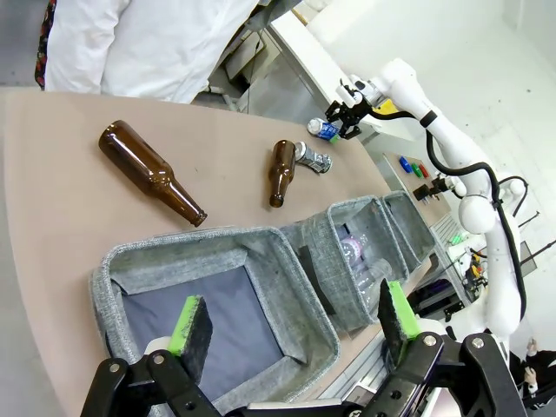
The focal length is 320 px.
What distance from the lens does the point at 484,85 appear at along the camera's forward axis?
2.644 meters

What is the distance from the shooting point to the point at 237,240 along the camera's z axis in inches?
18.04

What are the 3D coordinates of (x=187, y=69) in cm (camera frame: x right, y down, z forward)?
(-18.8, -29.7, 58.6)

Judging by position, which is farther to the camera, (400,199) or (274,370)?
(400,199)

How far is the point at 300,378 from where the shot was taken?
412mm

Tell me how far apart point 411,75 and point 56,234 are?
931 millimetres

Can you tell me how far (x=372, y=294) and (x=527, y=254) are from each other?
7.494ft

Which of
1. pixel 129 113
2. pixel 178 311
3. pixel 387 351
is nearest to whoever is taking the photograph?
pixel 178 311

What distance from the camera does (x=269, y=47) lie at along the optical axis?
7.927 feet

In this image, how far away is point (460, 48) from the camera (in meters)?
2.604

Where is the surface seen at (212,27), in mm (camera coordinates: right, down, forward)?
(-128, -362, 529)

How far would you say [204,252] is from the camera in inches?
16.91

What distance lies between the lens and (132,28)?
0.430 metres

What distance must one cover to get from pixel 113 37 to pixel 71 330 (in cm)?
45.3

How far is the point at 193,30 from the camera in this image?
0.507 metres

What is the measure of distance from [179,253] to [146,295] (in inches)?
2.70

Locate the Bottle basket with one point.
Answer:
(174,252)

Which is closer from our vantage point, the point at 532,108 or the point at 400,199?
the point at 400,199
